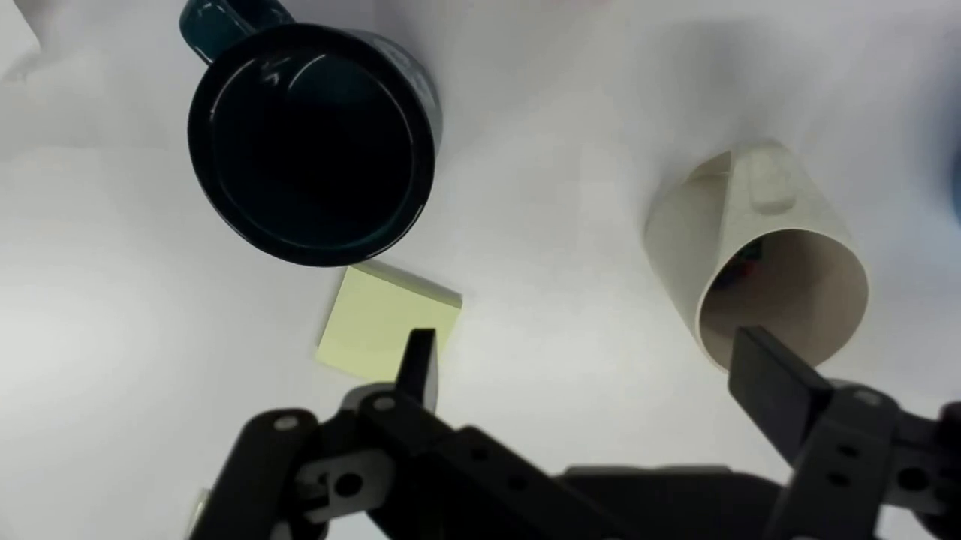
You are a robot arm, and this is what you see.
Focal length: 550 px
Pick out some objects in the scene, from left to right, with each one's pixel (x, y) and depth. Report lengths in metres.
dark teal mug: [317, 145]; 0.298 m
yellow sticky note pad: [375, 311]; 0.356 m
beige plastic cup: [808, 286]; 0.279 m

